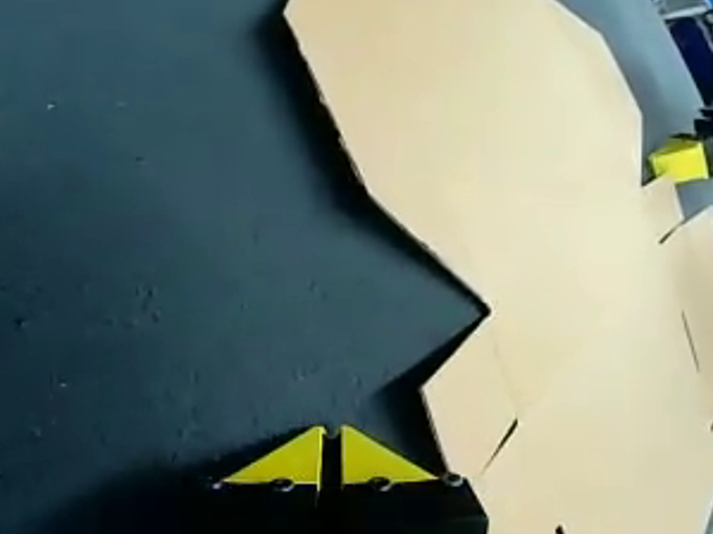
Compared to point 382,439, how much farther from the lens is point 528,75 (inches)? About 4 inches
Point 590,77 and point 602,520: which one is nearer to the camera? Point 602,520
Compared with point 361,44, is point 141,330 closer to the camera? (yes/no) Yes
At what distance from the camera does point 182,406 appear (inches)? About 4 inches
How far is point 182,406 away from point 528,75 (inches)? About 8 inches
